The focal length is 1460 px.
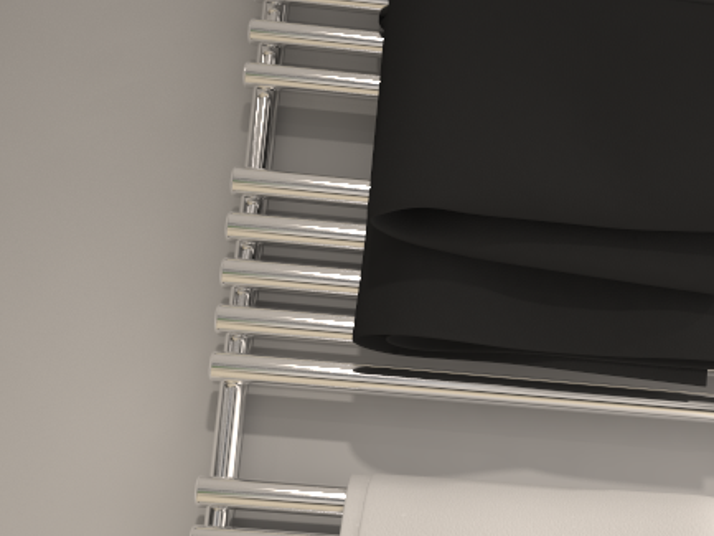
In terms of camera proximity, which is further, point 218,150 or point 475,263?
point 218,150

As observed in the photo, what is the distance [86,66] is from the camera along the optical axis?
1156mm

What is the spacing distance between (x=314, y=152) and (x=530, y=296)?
0.22m

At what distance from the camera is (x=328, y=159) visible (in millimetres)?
1136

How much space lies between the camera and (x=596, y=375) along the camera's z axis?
1.09 metres

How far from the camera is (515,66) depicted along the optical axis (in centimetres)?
102

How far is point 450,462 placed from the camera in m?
1.07

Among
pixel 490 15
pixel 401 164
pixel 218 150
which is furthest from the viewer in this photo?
pixel 218 150

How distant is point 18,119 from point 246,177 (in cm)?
19

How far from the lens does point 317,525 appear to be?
3.49 ft

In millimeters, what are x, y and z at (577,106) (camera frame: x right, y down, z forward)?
(154, -113, 1017)

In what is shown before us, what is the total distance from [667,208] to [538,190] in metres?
0.09

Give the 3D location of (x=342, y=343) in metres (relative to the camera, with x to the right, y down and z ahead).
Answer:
(-0.01, 0.05, 1.06)

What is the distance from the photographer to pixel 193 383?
1.09 meters

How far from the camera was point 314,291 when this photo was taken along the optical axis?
1.07 m

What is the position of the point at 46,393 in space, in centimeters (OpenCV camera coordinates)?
(-22, 9, 109)

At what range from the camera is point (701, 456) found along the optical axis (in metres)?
1.07

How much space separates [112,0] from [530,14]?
1.09ft

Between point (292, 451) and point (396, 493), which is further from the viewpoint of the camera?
point (292, 451)

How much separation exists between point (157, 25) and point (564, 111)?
340 millimetres

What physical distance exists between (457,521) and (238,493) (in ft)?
0.51

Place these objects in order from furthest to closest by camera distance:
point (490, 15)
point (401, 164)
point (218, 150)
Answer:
1. point (218, 150)
2. point (490, 15)
3. point (401, 164)

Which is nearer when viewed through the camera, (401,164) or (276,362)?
(401,164)
